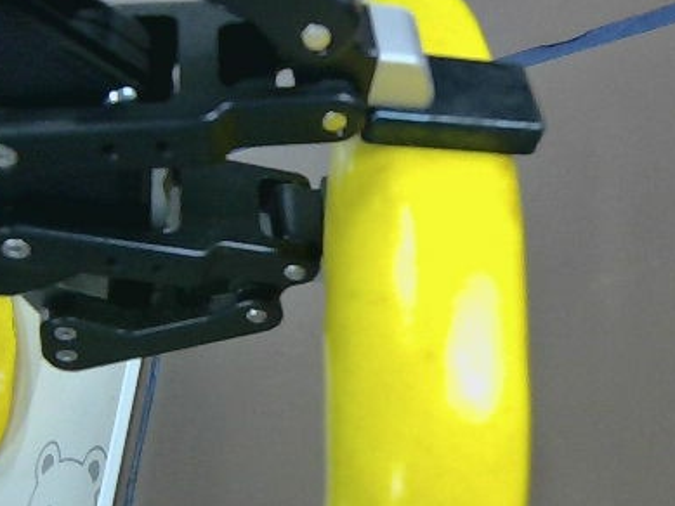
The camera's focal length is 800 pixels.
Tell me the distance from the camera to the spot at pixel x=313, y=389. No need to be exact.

436 mm

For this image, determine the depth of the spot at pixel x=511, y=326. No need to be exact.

141 mm

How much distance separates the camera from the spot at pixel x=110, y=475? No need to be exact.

542 mm

